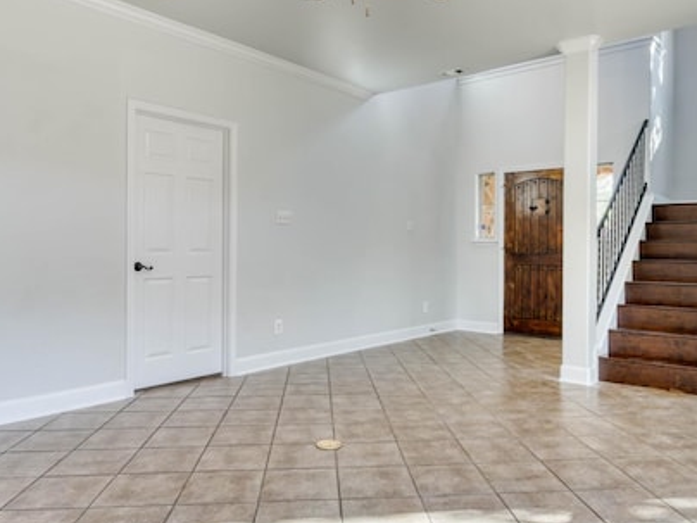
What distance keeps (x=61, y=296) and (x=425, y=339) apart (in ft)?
12.7

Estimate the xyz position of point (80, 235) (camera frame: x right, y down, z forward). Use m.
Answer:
(-1.71, -0.17, 3.58)

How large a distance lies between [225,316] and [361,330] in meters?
1.64

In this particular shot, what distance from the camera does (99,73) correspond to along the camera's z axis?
3.66 m

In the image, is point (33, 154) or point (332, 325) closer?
point (33, 154)

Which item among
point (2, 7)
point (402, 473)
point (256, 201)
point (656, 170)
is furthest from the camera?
point (656, 170)

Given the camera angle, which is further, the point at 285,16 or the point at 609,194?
the point at 609,194

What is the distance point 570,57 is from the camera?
4.17 meters

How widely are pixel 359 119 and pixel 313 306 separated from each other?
1.99m

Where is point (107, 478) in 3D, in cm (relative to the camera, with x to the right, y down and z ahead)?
(-108, 98, 255)

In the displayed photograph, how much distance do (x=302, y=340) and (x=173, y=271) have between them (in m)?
1.42

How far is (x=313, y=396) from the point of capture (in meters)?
3.93

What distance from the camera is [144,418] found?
11.3 ft

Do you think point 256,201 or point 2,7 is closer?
point 2,7

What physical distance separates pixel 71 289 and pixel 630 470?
11.0 feet

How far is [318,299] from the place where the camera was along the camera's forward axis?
5.20 metres

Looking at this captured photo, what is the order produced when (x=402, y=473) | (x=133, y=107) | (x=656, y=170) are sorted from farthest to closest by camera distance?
(x=656, y=170) → (x=133, y=107) → (x=402, y=473)

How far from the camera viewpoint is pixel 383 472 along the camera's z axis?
2.57 m

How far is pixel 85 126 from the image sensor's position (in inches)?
142

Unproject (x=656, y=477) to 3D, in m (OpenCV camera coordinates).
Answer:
(1.42, 0.99, 2.43)

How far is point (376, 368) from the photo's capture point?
478 cm

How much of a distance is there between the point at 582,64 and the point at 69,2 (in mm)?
3632

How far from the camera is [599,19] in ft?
12.1
